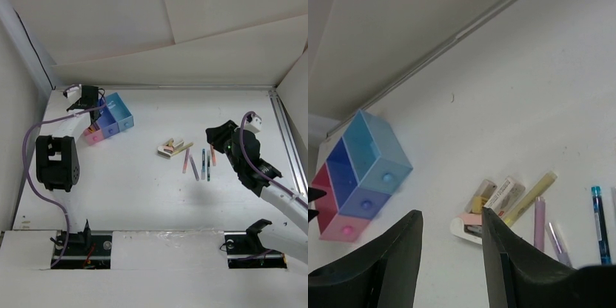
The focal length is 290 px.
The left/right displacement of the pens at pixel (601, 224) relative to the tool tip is 0.152 m right.
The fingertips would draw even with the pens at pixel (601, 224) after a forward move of 0.077 m.
